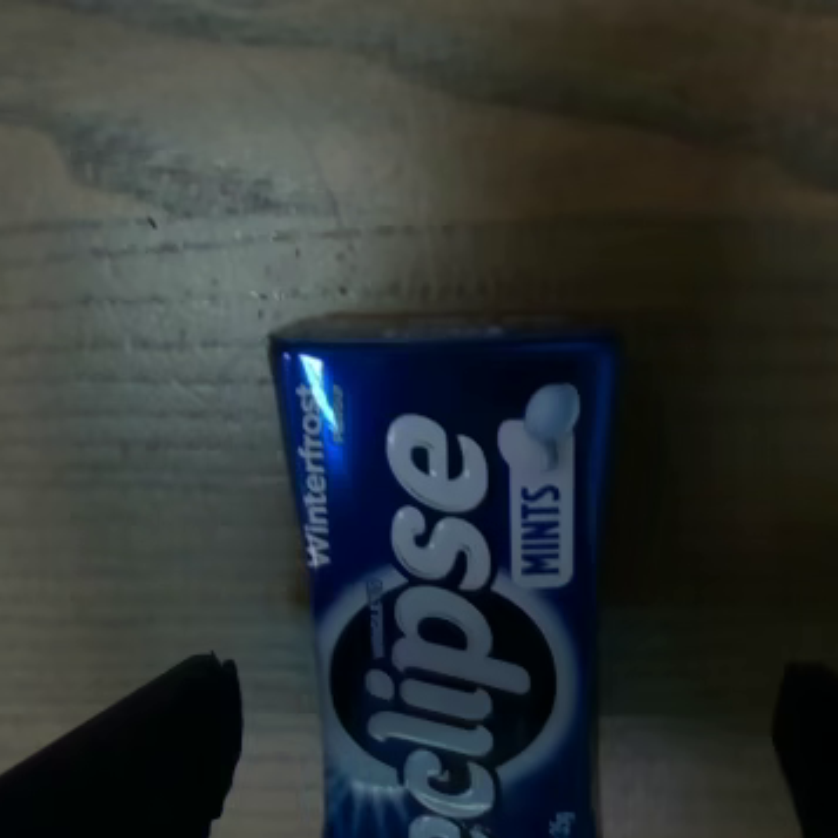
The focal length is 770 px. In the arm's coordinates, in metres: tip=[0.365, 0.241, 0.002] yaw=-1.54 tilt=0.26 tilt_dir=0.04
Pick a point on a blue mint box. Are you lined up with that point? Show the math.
Blue mint box: at (451, 634)
Where the gripper would land: (519, 666)
Offset right in the image ≈ -0.008 m
Offset up in the image ≈ 0.010 m
Image right, in the arm's axes = (cos(yaw), sin(yaw)) = (cos(-1.54), sin(-1.54)) = (0.031, -1.000)
Image up, in the arm's axes = (-sin(yaw), cos(yaw)) = (1.000, 0.031)
Move = offset right × image right + offset up × image up = -0.008 × (0.031, -1.000) + 0.010 × (1.000, 0.031) = (0.010, 0.008) m
Target = tip + move = (0.365, 0.241) + (0.010, 0.008) = (0.375, 0.249) m
Length of the move = √(0.010² + 0.008²) = 0.013 m
Lined up (within 0.02 m)? 0.013 < 0.02, so yes
